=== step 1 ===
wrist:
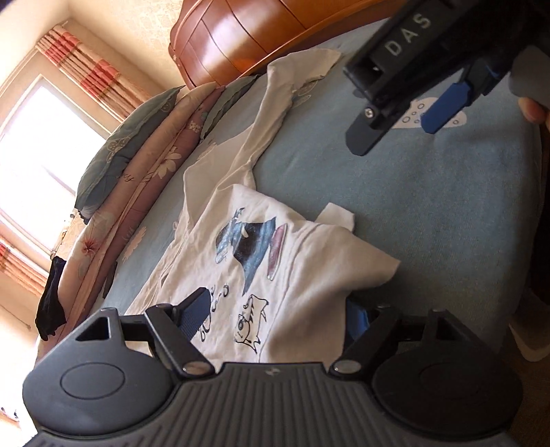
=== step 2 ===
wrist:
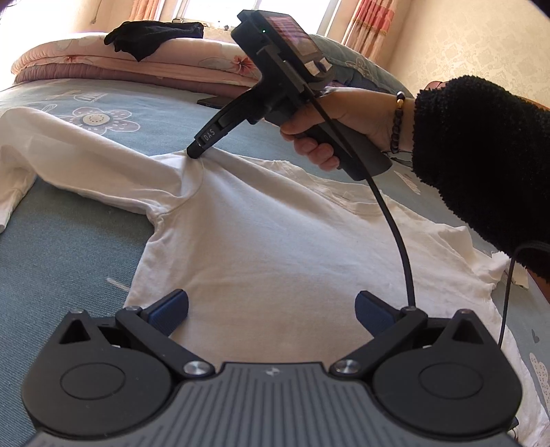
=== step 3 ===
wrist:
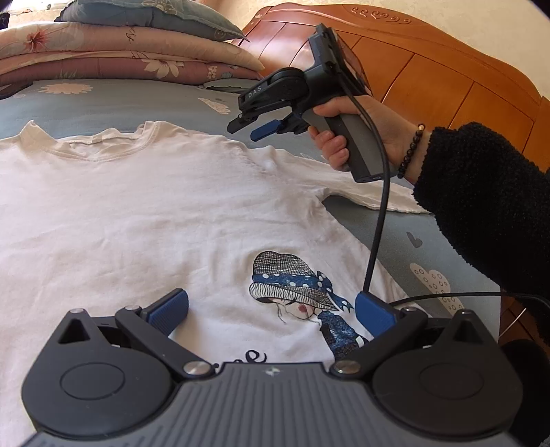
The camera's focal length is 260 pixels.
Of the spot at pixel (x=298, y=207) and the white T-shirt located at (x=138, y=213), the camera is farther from the spot at pixel (x=298, y=207).
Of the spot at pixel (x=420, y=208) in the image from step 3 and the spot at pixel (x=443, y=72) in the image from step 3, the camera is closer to the spot at pixel (x=420, y=208) in the image from step 3.
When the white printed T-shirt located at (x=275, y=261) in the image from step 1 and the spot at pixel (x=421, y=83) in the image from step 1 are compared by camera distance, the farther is the white printed T-shirt located at (x=275, y=261) in the image from step 1.
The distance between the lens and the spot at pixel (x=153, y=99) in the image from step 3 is 47.6 centimeters.
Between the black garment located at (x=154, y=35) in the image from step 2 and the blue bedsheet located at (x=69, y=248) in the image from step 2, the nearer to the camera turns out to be the blue bedsheet.
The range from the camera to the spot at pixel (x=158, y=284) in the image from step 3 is 14.4 centimeters.
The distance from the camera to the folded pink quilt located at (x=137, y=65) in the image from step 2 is 63.3 centimeters.
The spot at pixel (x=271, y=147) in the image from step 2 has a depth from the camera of 45.3 centimeters.
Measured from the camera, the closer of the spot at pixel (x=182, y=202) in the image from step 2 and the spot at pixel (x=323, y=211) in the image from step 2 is the spot at pixel (x=182, y=202) in the image from step 2.
